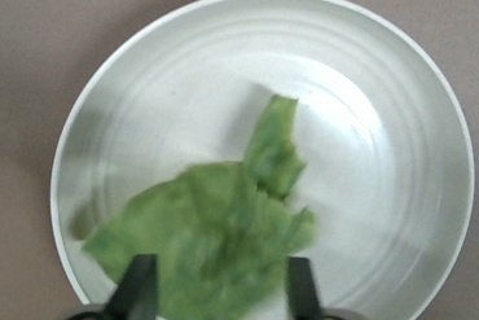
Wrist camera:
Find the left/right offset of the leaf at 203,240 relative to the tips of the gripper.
1.2 centimetres to the left
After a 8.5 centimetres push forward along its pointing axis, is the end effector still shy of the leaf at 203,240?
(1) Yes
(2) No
2
